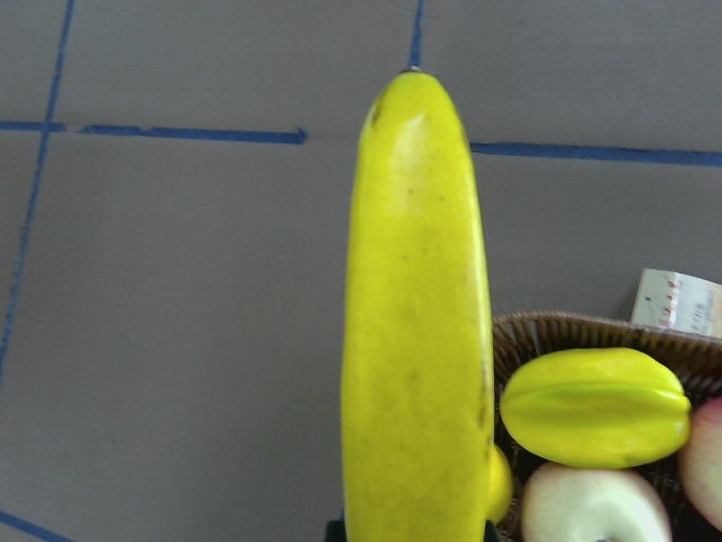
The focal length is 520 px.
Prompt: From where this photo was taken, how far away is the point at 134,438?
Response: 48.0 cm

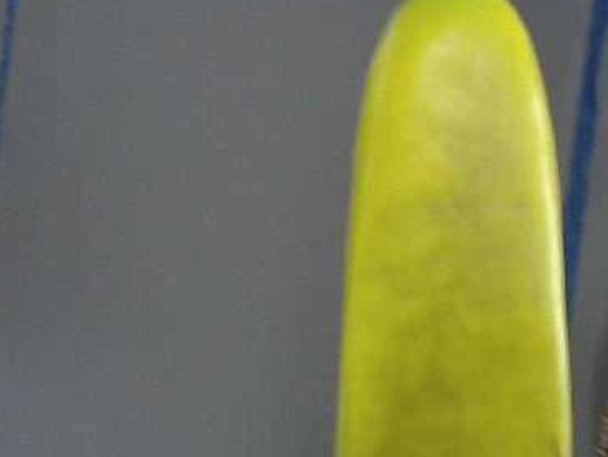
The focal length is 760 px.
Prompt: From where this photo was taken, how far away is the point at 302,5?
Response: 43.9 cm

